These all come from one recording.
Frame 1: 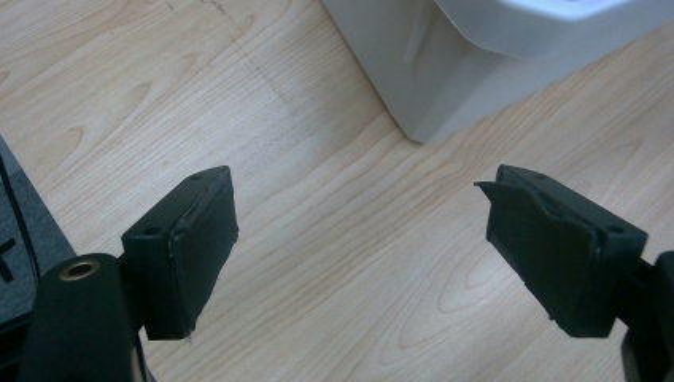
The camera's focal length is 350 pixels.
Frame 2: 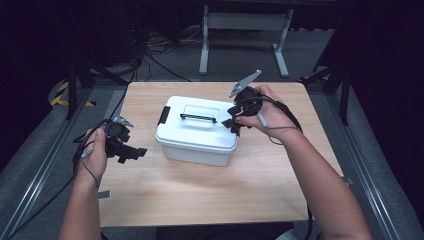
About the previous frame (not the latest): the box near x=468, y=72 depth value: 13 cm
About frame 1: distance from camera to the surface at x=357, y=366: 19 cm
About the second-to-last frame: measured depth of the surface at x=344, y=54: 23 cm
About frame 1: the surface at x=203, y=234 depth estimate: 8 cm
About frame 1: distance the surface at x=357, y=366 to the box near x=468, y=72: 16 cm
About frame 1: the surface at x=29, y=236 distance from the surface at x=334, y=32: 96 cm
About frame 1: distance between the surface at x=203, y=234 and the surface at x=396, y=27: 13 cm
